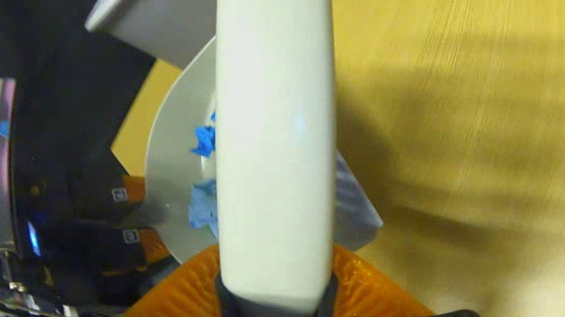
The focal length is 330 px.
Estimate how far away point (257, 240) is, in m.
0.089
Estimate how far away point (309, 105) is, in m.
0.089
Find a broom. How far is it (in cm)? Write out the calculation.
Position in the image: (273, 126)
Edges: (218, 214), (334, 214)
Span in the image = 334 − 218 = 116 px
Real span ≈ 3.4 cm
Distance from the camera = focal length × real span / span in the image = 330 × 3.4 / 116 = 9.7 cm
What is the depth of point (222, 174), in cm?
9.3
